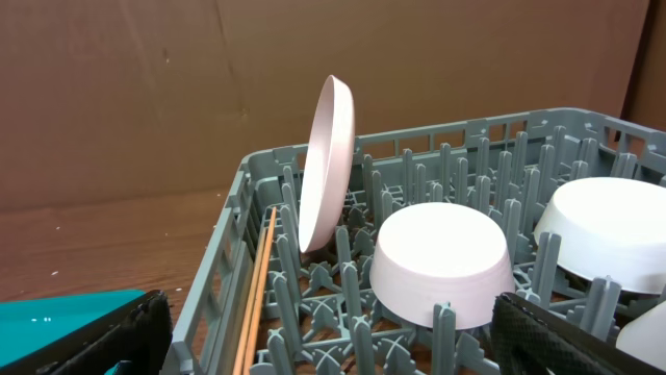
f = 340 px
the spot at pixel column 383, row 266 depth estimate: 0.266 m
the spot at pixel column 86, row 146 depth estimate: 0.606 m
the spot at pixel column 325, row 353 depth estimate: 0.270 m
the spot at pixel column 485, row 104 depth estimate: 0.591 m
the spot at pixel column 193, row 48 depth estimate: 0.539 m
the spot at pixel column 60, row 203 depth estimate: 0.656 m
